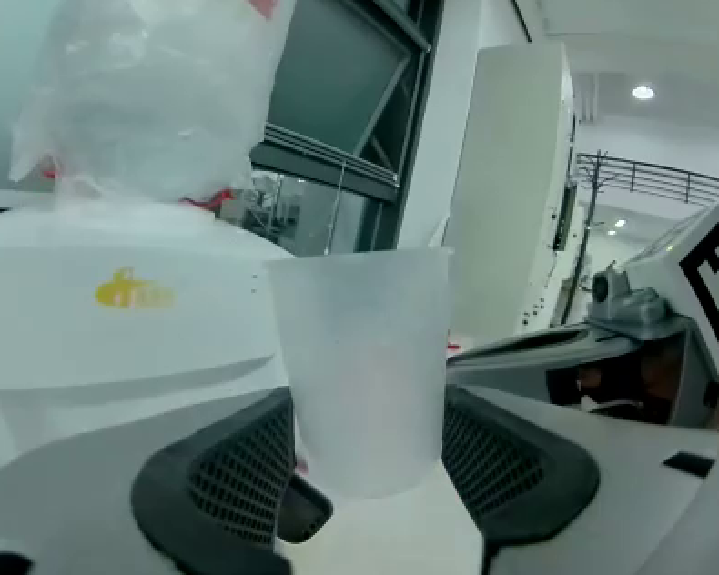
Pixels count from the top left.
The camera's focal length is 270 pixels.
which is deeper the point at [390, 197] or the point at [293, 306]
The point at [390, 197]
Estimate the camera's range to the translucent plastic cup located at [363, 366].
~7.7 cm
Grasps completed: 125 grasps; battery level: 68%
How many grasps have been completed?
125 grasps have been completed.
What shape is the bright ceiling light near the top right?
Round
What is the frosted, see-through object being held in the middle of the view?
A plastic cup
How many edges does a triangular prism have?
Nine edges
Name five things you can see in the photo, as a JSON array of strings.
["plastic cup", "clear plastic bag", "window", "railing", "black gripper fingers"]
